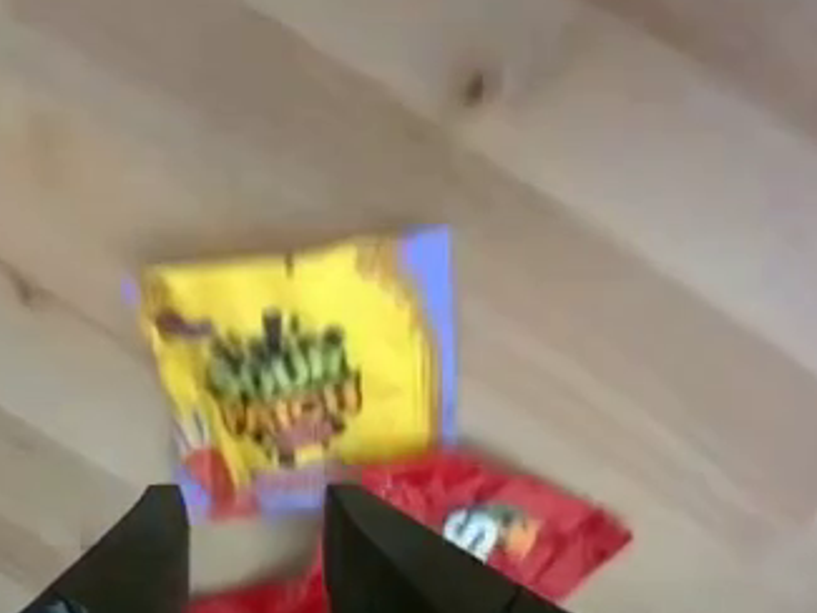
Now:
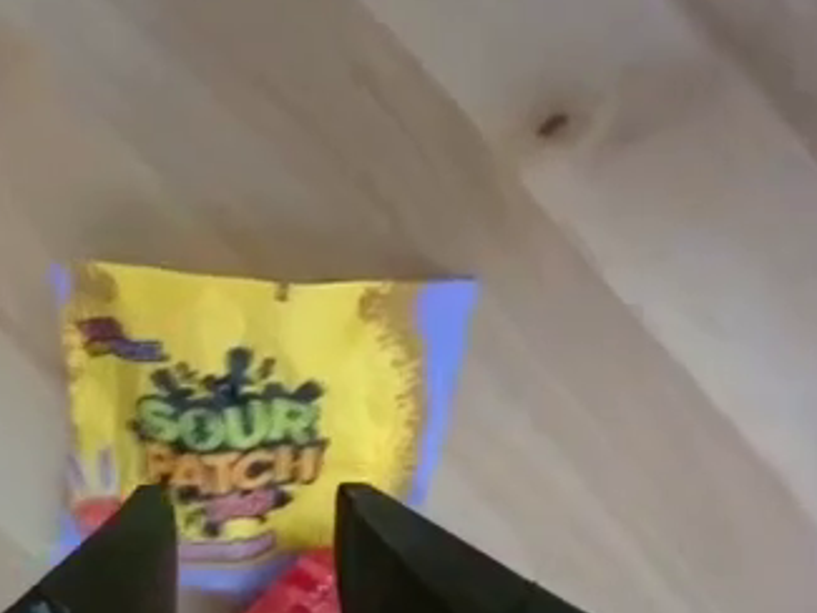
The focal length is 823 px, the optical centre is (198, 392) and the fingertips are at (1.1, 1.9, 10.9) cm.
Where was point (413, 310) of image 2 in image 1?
[400, 259]
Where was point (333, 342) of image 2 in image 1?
[342, 294]
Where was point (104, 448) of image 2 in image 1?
[194, 410]
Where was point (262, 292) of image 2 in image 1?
[276, 264]
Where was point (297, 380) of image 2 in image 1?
[321, 327]
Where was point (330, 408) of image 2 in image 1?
[355, 346]
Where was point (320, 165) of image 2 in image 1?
[303, 160]
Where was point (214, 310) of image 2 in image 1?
[244, 285]
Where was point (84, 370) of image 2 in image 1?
[165, 353]
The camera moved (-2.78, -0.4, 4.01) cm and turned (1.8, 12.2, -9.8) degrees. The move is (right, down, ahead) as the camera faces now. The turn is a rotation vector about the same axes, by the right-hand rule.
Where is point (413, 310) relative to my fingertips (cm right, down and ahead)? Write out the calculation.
In image 1: (400, 259)
Lens distortion: small
Corrected for the turn = (400, 259) rotated by (-1.8, -12.2, 9.8) degrees = (238, 309)
Disparity in x = 238 − 413 = -175 px
Pixels from centre = 238 − 198 = 40 px
Depth = (focal length × move right − pixels from centre × move ahead) / disparity = (823 × (-2.78) − 40 × 4.01) / (-175) = (-2287.94 − 160.4) / (-175) = -2448.34 / (-175) = 14.0 cm
Right of the camera = (x − centre x) × depth / focal length = (413 − 198) × 14.0 / 823 = 3.7 cm
Down from the camera = (y − centre y) × depth / focal length = (310 − 392) × 14.0 / 823 = -1.4 cm
Offset = (right, down, depth) − fingertips = (3.7, -1.4, 14.0) − (1.1, 1.9, 10.9) = (2.6, -3.3, 3.1) cm
If I closed now, would that point be between the fingertips? no
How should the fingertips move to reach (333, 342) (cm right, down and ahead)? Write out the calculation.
In image 1: (342, 294)
Lens distortion: small
Corrected for the turn = (342, 294) rotated by (-1.8, -12.2, 9.8) degrees = (178, 332)
Disparity in x = 178 − 333 = -155 px
Pixels from centre = 178 − 198 = -20 px
Depth = (focal length × move right − pixels from centre × move ahead) / disparity = (823 × (-2.78) − (-20) × 4.01) / (-155) = (-2287.94 − (-80.2)) / (-155) = -2207.74 / (-155) = 14.2 cm
Right of the camera = (x − centre x) × depth / focal length = (333 − 198) × 14.2 / 823 = 2.3 cm
Down from the camera = (y − centre y) × depth / focal length = (342 − 392) × 14.2 / 823 = -0.9 cm
Offset = (right, down, depth) − fingertips = (2.3, -0.9, 14.2) − (1.1, 1.9, 10.9) = (1.2, -2.8, 3.3) cm
If I closed now, would that point be between the fingertips? no
